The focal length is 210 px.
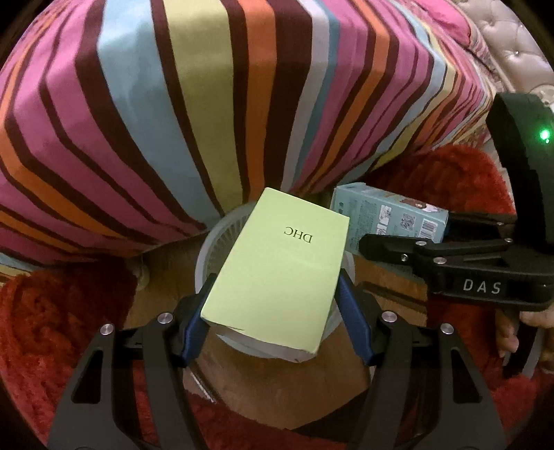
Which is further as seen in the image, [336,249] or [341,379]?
[341,379]

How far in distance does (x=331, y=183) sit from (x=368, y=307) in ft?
1.093

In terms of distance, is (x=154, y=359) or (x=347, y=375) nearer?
(x=154, y=359)

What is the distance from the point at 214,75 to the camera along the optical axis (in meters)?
0.091

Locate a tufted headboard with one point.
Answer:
(512,52)

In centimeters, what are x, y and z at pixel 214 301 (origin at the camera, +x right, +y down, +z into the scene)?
(-2.7, 3.2, 8.4)

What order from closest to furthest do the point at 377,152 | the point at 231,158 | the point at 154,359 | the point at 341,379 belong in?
1. the point at 154,359
2. the point at 231,158
3. the point at 377,152
4. the point at 341,379

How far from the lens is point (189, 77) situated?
0.084 metres

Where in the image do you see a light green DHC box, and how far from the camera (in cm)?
(280,273), 9.8 cm

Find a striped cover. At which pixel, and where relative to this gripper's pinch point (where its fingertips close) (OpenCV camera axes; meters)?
(208,104), offset (-0.041, -0.107, -0.023)

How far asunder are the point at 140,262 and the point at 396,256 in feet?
1.633

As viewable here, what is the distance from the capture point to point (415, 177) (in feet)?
0.924

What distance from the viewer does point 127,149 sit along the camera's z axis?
0.104 meters

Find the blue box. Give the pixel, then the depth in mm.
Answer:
[388,218], 124 mm

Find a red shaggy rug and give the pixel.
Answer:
(52, 329)

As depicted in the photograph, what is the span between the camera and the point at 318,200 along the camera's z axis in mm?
615

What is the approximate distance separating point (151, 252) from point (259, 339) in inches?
20.03

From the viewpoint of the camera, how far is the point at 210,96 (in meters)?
0.103

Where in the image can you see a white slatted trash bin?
(222, 239)

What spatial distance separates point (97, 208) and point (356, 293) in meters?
0.199

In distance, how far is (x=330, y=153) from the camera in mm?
234

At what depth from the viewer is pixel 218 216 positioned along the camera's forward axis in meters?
0.291

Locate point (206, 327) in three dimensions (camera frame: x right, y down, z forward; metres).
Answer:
(-0.032, 0.046, 0.085)
